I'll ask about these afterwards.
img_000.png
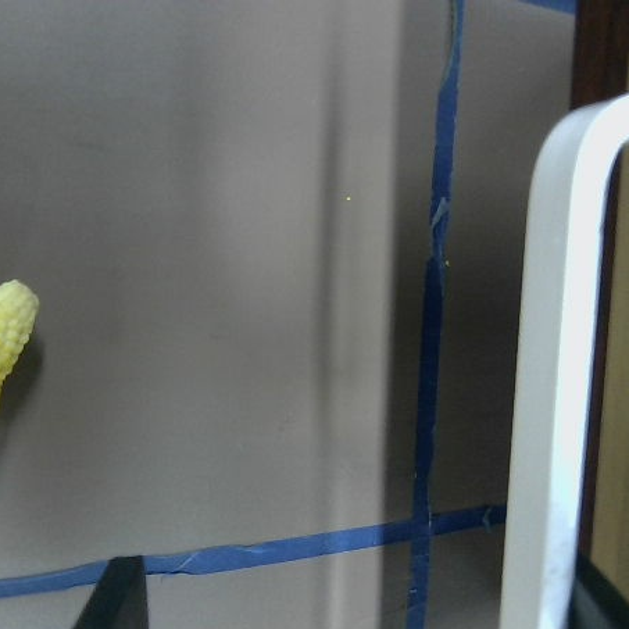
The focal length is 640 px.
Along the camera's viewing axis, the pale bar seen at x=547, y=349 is 12.2 cm out.
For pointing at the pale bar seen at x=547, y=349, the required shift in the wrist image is up.
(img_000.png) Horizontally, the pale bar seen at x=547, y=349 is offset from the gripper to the right.
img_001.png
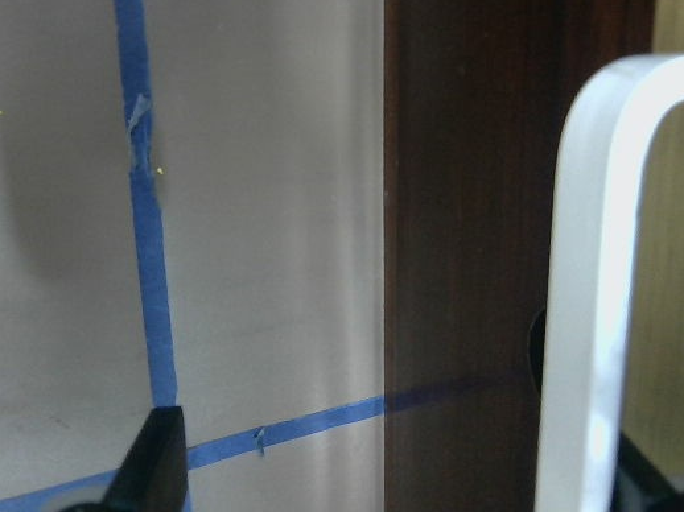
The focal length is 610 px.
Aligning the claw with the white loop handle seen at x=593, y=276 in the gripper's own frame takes 4.2 cm to the right and 4.6 cm up.
